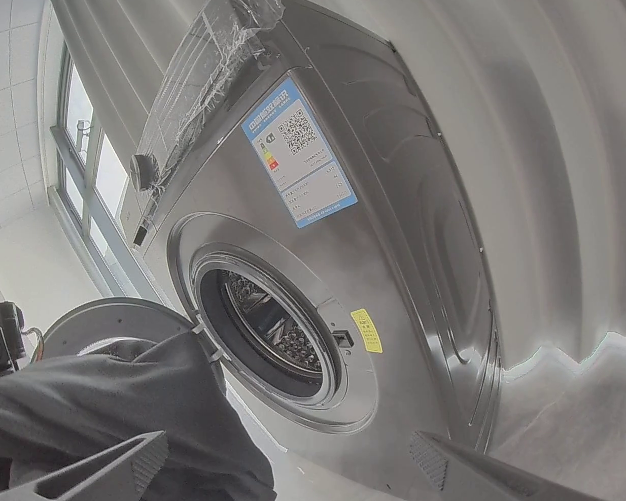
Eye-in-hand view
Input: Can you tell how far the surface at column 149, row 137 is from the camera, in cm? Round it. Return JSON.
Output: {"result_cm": 32}
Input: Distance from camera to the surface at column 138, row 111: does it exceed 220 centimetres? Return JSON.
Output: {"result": false}
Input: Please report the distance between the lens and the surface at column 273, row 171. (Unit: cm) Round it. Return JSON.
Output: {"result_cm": 23}
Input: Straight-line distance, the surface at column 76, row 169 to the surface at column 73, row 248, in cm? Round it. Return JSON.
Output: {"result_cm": 152}
